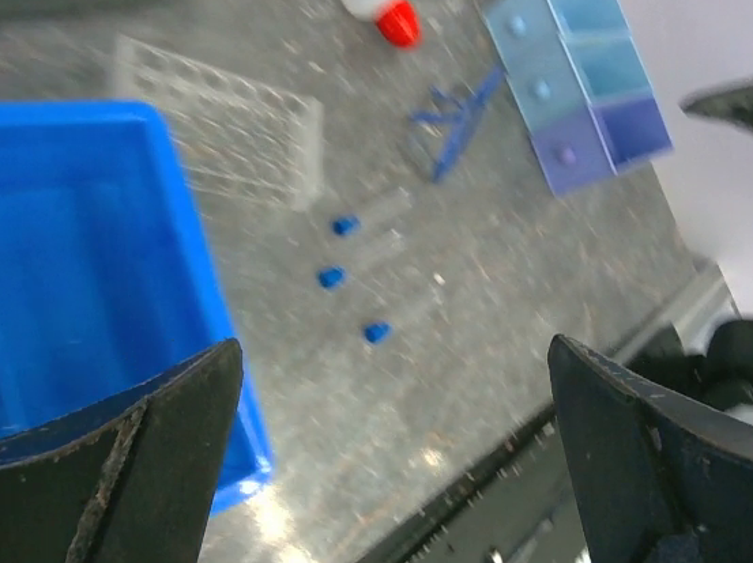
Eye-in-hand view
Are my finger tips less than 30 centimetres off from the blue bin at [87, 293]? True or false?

true

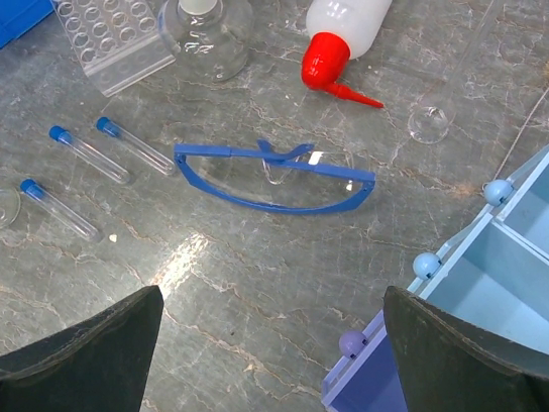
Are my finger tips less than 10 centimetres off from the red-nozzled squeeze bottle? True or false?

false

